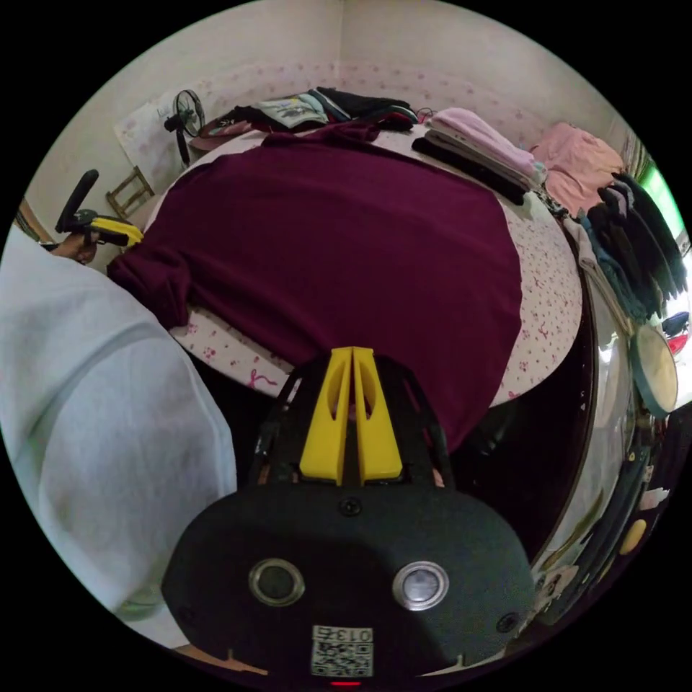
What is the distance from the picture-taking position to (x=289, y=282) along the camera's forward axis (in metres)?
0.228

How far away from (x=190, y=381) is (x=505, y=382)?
362 millimetres

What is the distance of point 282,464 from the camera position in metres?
0.060

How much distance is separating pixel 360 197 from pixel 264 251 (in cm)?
18.8

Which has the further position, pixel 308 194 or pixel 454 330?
pixel 308 194

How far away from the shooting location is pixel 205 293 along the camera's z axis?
0.740ft

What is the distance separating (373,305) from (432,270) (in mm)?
101

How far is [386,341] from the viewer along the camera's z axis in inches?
8.32

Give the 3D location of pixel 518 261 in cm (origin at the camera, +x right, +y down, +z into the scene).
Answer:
(31.2, -16.4, 26.6)

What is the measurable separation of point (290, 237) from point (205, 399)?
23.1 cm

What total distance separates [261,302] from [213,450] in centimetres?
16.6

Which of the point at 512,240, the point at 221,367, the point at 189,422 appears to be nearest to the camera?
the point at 189,422

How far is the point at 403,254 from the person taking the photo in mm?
247

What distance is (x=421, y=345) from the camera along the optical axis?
0.211 metres

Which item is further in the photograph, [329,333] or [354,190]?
[354,190]

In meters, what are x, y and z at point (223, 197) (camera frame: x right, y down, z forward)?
(-0.244, -0.302, 0.285)

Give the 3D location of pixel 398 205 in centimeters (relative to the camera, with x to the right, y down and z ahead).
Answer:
(8.6, -24.7, 28.3)

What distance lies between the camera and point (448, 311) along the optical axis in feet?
0.735

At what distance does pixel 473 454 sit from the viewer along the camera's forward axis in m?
0.573

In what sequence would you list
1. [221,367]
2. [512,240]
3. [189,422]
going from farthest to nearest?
1. [512,240]
2. [221,367]
3. [189,422]

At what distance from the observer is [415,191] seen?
0.304 meters

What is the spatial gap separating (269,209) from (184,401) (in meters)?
0.307
